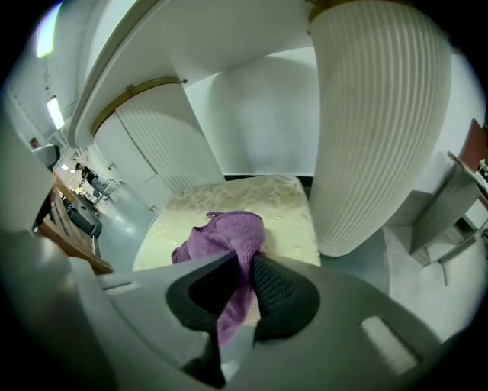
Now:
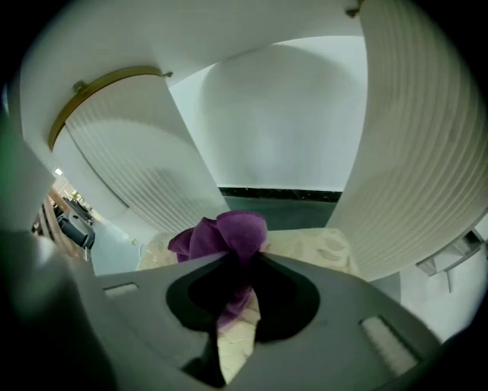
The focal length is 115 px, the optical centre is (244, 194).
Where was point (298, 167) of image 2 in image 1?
[288, 156]
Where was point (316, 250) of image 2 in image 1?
[272, 179]
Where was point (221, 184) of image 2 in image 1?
[225, 172]
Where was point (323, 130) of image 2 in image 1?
[306, 123]
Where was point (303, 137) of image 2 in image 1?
[290, 130]
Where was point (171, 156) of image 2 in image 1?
[189, 140]
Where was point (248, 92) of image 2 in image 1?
[246, 95]
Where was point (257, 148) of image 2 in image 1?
[253, 140]
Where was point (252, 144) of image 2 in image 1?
[249, 137]
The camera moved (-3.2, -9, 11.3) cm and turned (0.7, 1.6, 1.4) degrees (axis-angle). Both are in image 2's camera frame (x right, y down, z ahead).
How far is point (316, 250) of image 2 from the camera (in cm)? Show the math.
Match in image 1: (272, 179)
Lens distortion: too large to triangulate
Depth ≈ 10.9 cm
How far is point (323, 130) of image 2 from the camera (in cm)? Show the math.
Match in image 1: (306, 123)
Lens distortion: too large to triangulate
Depth ≈ 36.0 cm
